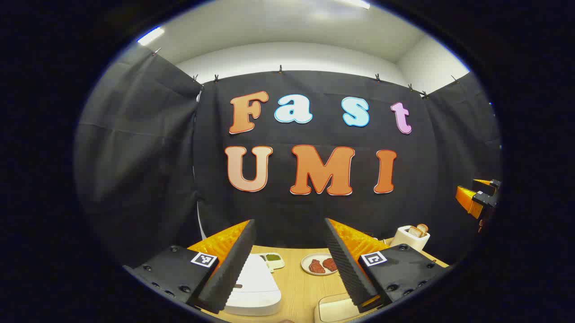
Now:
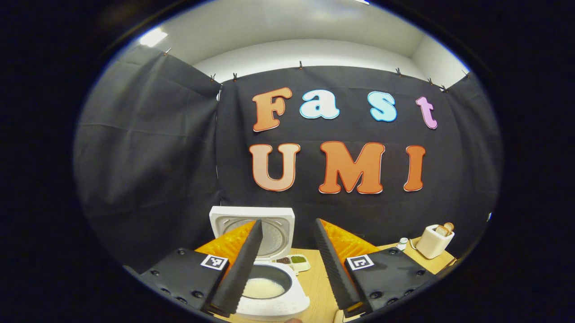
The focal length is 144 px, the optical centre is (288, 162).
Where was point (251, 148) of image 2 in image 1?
[227, 149]
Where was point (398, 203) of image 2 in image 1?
[368, 204]
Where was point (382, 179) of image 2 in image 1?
[351, 182]
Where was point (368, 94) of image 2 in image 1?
[342, 99]
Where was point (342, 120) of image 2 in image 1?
[314, 124]
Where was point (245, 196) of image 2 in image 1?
[220, 196]
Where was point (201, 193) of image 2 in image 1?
[178, 193]
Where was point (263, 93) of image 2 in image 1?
[241, 96]
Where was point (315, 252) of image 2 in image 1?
[290, 251]
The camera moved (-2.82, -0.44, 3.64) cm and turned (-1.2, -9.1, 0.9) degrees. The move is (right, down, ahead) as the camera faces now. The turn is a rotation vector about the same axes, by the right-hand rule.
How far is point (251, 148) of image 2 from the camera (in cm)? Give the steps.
Same point in image 1: (227, 149)
Lens distortion: small
Without the rotation = (227, 149) rotated by (1.2, 9.1, -0.9) degrees = (252, 147)
Disparity in x = 252 - 251 = 1 px, too small to triangulate
Depth by eye ≈ 92.6 cm
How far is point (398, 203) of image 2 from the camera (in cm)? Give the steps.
Same point in image 1: (368, 204)
Lens distortion: too large to triangulate
Depth by eye ≈ 62.5 cm
